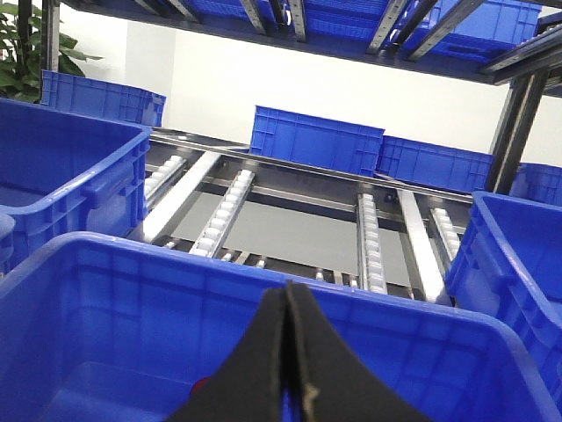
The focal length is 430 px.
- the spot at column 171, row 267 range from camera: 41.0 centimeters
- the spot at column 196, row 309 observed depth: 42.7 centimeters
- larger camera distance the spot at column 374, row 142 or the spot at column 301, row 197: The spot at column 374, row 142
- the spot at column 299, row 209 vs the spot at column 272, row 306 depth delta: 97.9 centimeters
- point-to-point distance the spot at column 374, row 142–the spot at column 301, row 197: 44.7 centimeters
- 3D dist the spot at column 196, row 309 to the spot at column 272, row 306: 34.6 centimeters
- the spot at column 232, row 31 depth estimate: 192.8 centimeters
